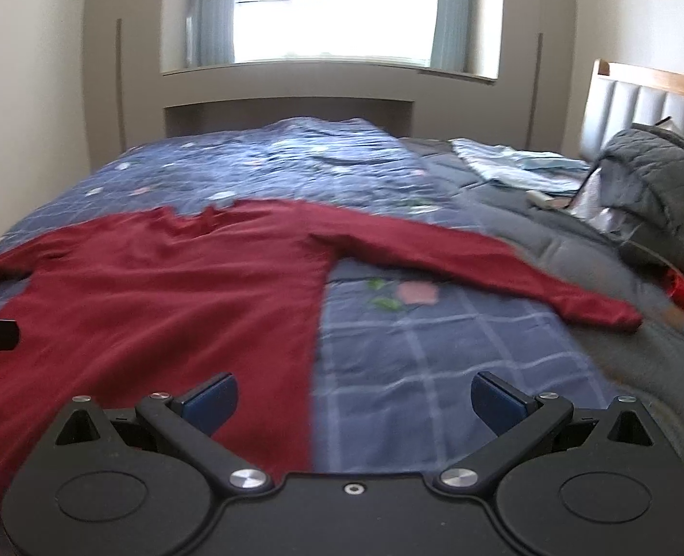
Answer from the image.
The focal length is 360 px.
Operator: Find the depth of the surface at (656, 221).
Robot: About 44.1 cm
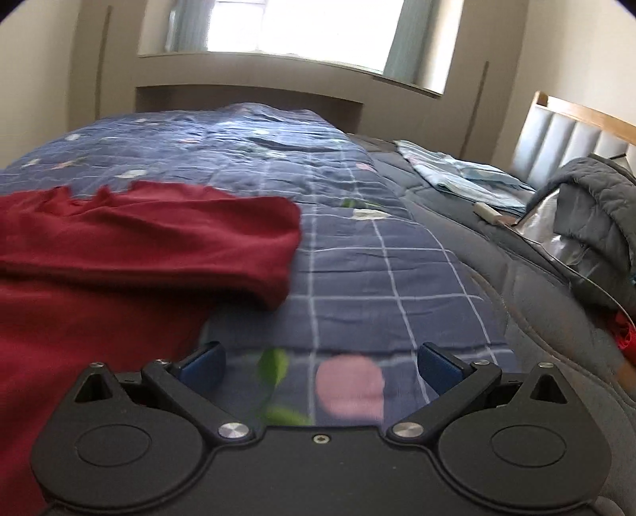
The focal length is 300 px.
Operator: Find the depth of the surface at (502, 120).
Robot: About 159.3 cm
